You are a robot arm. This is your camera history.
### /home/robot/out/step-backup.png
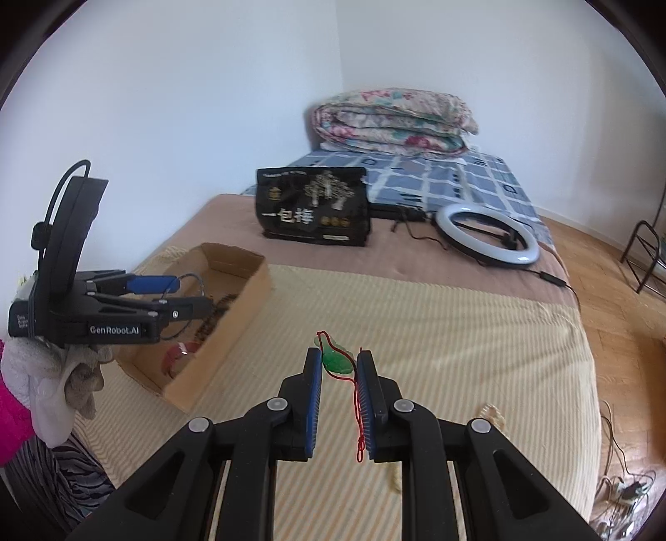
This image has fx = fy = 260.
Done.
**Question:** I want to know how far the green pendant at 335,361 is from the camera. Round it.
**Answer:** 5 in.

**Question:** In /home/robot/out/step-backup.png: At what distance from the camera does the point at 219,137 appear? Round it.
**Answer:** 26 in.

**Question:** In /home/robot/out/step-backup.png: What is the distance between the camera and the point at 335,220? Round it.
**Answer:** 18 in.

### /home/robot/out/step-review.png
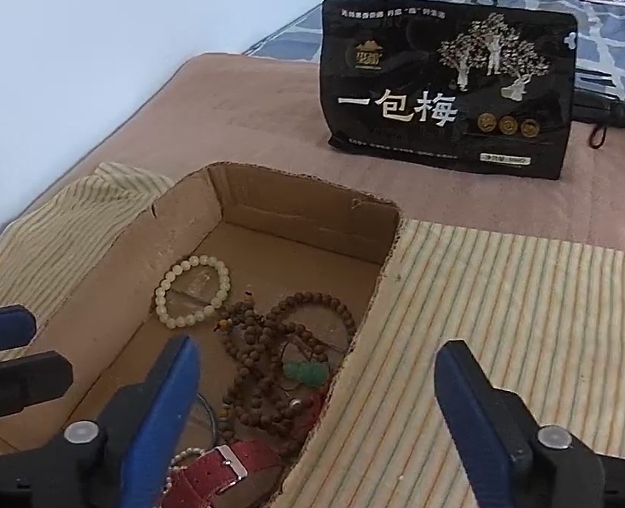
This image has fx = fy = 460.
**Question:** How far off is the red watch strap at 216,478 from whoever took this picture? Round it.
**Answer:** 7 in.

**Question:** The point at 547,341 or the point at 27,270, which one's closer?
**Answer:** The point at 547,341.

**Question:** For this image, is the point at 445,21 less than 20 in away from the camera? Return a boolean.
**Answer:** True

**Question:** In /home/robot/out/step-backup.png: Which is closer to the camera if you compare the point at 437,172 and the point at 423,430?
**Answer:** The point at 423,430.

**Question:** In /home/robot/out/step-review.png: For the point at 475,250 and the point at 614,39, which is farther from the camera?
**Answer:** The point at 614,39.

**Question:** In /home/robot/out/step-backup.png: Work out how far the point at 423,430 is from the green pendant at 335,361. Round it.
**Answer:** 3 in.

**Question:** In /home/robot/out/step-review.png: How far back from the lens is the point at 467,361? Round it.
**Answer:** 4 in.

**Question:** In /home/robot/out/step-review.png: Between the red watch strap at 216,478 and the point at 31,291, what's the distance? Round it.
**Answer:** 11 in.

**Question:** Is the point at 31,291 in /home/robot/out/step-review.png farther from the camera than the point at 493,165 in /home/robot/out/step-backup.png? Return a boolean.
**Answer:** False

